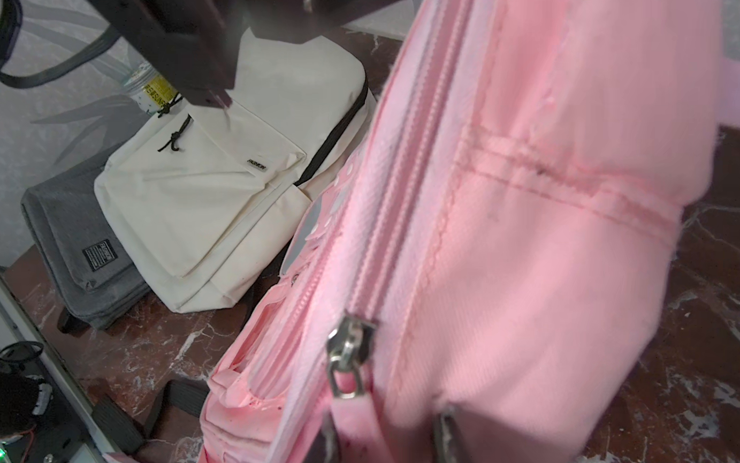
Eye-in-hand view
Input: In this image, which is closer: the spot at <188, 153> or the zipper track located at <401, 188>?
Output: In the depth comparison of the spot at <188, 153> and the zipper track located at <401, 188>, the closer one is the zipper track located at <401, 188>.
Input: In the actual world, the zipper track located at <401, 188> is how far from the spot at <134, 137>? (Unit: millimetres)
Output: Going straight from the zipper track located at <401, 188> to the spot at <134, 137> covers 653 mm.
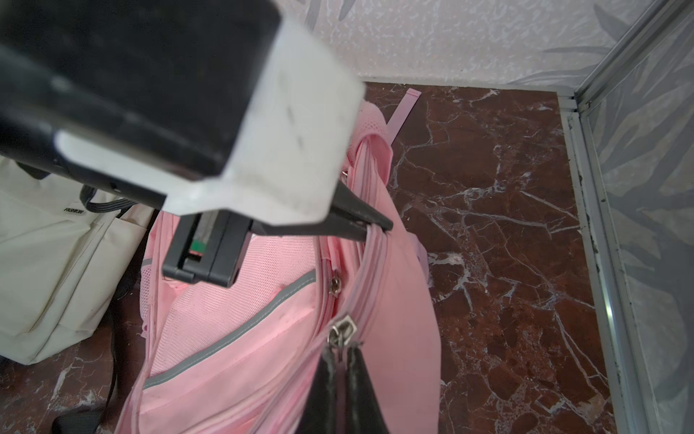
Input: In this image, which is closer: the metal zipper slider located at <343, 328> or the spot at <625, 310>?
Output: In the depth comparison of the metal zipper slider located at <343, 328> and the spot at <625, 310>, the closer one is the metal zipper slider located at <343, 328>.
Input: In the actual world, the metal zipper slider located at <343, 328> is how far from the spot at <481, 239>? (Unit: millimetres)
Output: Going straight from the metal zipper slider located at <343, 328> to the spot at <481, 239> covers 344 mm.
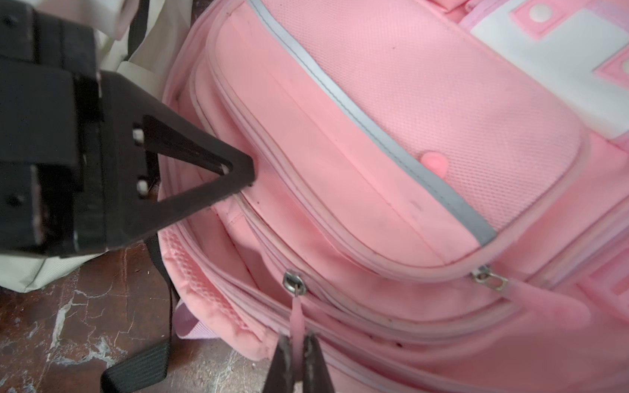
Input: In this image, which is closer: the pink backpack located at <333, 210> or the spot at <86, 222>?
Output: In the depth comparison of the pink backpack located at <333, 210> and the spot at <86, 222>, the closer one is the spot at <86, 222>.
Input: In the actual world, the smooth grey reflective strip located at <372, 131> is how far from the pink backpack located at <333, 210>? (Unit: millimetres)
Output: Going straight from the smooth grey reflective strip located at <372, 131> to the pink backpack located at <333, 210> covers 47 mm.
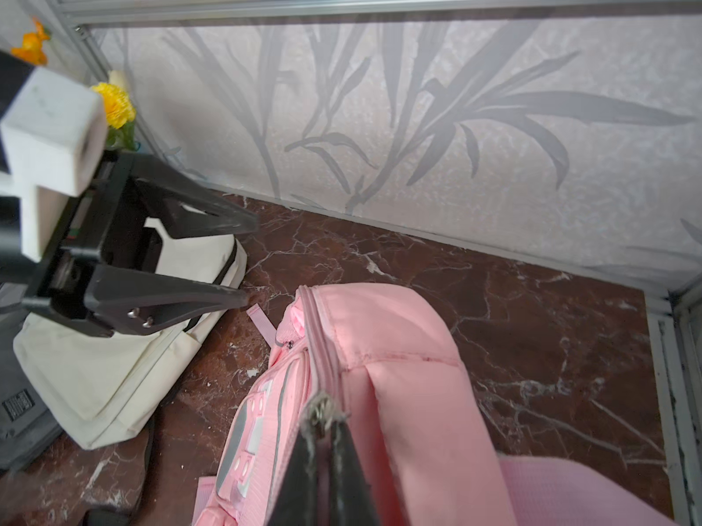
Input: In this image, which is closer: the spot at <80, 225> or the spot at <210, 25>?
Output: In the depth comparison of the spot at <80, 225> and the spot at <210, 25>, the closer one is the spot at <80, 225>.
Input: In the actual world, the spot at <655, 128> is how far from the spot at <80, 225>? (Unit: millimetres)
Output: Going straight from the spot at <655, 128> to the spot at <80, 225> covers 609 mm.
